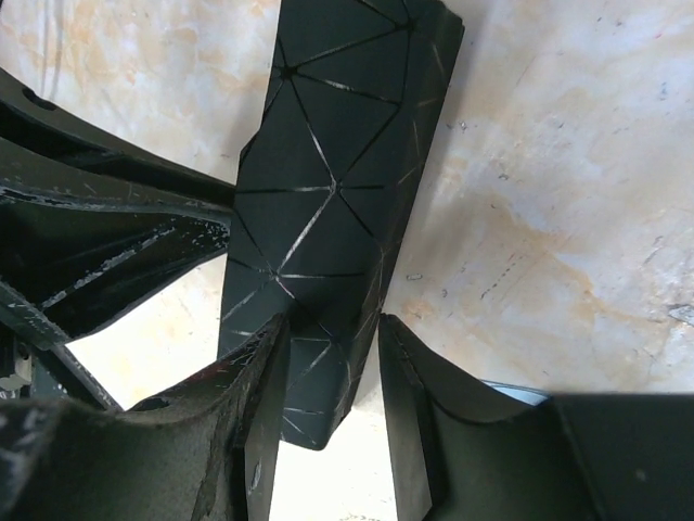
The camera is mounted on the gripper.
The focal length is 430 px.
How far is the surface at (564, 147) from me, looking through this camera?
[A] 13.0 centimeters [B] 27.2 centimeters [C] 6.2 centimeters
[A]
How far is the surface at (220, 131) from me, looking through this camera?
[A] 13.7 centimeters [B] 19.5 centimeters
[B]
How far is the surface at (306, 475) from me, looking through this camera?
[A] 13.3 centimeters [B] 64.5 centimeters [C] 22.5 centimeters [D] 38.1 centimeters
[C]
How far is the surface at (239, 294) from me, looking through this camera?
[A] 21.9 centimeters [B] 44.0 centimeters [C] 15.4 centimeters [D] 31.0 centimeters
[C]
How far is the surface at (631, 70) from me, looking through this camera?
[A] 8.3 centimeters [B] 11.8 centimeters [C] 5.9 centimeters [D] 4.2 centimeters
[B]
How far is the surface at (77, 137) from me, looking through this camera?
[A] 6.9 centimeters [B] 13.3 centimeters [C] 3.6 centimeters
[B]
